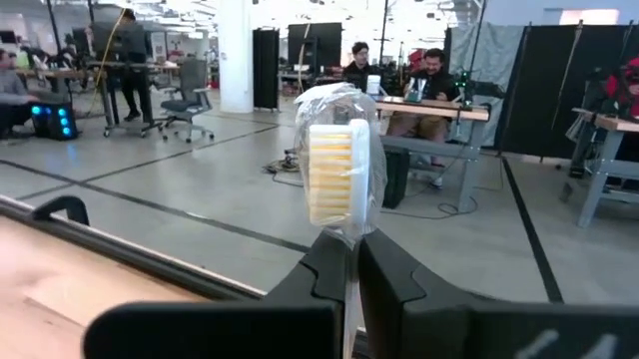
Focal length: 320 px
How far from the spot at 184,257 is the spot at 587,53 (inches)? 192
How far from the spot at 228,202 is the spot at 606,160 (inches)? 120
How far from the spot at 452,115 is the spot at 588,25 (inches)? 107
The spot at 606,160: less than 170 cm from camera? no
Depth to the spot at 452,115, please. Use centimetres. 260
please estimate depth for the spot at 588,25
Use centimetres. 378
